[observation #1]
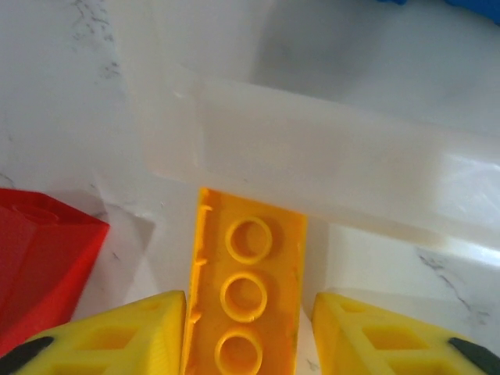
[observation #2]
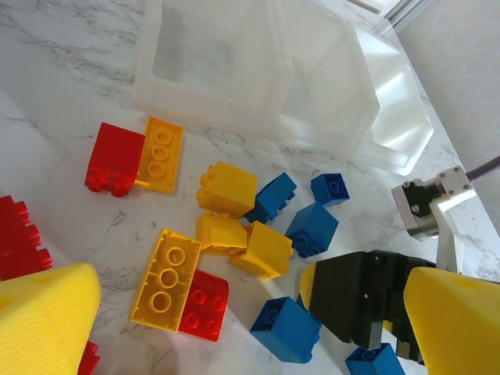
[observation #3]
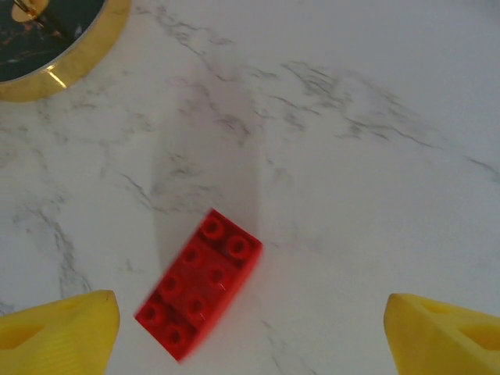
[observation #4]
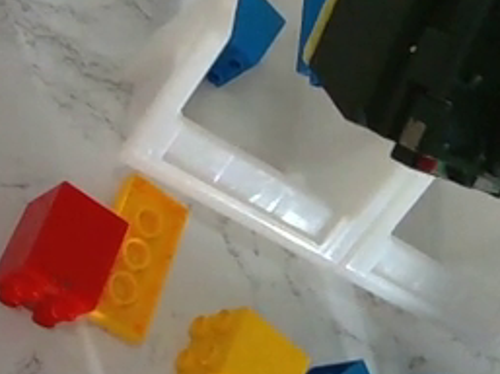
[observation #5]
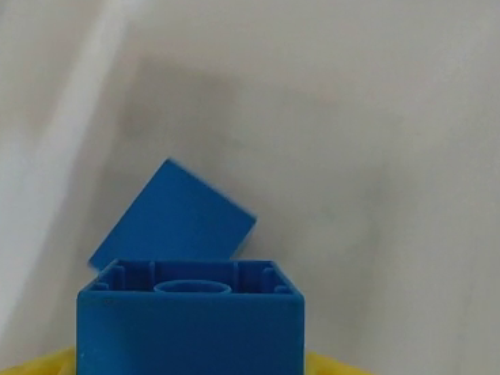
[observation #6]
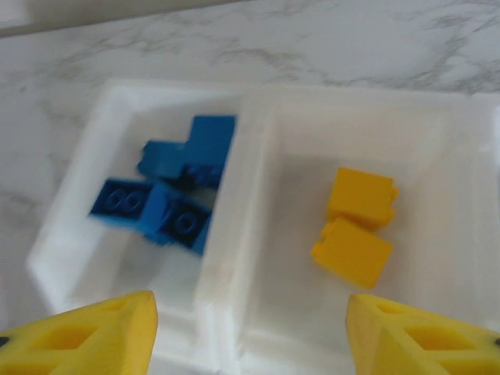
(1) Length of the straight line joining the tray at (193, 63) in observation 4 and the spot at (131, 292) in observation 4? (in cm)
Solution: The real-world distance between the tray at (193, 63) in observation 4 and the spot at (131, 292) in observation 4 is approximately 9.6 centimeters.
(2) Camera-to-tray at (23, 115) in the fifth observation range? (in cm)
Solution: Seen from the camera, the tray at (23, 115) in the fifth observation lies at a depth of 11.7 centimeters.
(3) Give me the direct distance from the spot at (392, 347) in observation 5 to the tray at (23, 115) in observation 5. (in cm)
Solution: Taking depth into account, the spot at (392, 347) in observation 5 and the tray at (23, 115) in observation 5 are 12.5 centimeters apart.
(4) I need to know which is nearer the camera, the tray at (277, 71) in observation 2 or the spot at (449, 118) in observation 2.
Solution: Out of the tray at (277, 71) in observation 2 and the spot at (449, 118) in observation 2, closest to the camera is the tray at (277, 71) in observation 2.
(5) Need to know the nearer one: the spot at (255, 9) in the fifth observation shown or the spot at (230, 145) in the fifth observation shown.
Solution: For the spot at (255, 9) in the fifth observation shown versus the spot at (230, 145) in the fifth observation shown, closer to the camera is the spot at (255, 9) in the fifth observation shown.
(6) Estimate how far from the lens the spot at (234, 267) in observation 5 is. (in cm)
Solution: The distance between the lens and the spot at (234, 267) in observation 5 is 10.0 centimeters.
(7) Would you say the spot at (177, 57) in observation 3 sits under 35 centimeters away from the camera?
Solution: yep
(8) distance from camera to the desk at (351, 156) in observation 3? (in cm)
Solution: In camera coordinates, the desk at (351, 156) in observation 3 has a depth of 16.4 centimeters.
